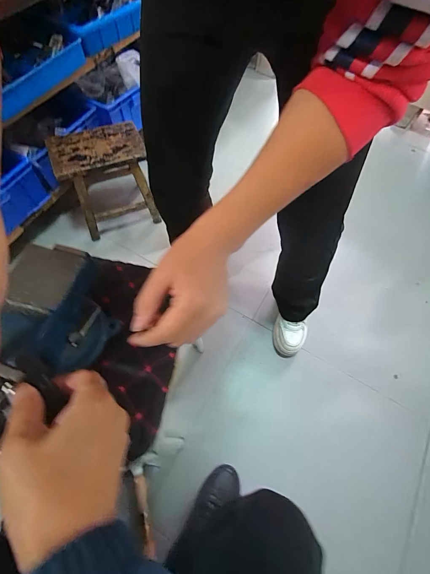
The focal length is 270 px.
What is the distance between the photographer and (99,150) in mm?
794

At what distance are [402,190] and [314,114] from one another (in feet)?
4.256

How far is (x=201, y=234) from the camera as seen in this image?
9.29 inches

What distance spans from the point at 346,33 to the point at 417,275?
1.140 metres

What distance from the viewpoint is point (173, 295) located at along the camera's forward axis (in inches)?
8.60

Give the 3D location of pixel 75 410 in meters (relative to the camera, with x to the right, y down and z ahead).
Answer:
(-0.100, 0.089, 0.195)

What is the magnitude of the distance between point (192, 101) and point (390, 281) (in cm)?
103.5

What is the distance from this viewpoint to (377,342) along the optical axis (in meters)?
1.049

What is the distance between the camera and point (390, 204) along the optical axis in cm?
121.7

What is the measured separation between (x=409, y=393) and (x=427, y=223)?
0.706m

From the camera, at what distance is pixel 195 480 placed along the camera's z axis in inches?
27.95

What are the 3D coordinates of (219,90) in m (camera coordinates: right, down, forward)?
(0.007, -0.308, 0.428)

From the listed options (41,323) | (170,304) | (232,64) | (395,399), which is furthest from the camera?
(395,399)

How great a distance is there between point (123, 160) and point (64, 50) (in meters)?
0.311

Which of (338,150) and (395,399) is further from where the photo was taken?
(395,399)

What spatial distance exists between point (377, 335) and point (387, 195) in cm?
64.4

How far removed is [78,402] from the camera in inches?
7.96

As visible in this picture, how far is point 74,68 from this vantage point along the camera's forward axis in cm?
77.8

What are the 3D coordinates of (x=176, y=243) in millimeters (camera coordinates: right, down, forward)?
(-34, -39, 242)

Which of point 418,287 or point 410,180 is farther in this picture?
point 410,180

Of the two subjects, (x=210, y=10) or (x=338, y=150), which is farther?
(x=210, y=10)

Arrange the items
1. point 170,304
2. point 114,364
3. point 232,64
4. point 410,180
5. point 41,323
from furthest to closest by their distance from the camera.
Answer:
point 410,180, point 232,64, point 114,364, point 41,323, point 170,304

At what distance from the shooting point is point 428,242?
1.110 metres
